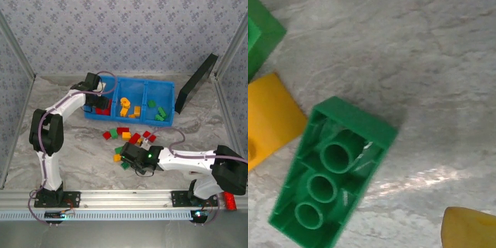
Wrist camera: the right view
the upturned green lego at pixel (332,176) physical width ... 1.2 in.
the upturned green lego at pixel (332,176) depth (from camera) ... 4.7 in.
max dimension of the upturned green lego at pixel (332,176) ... 2.6 in.
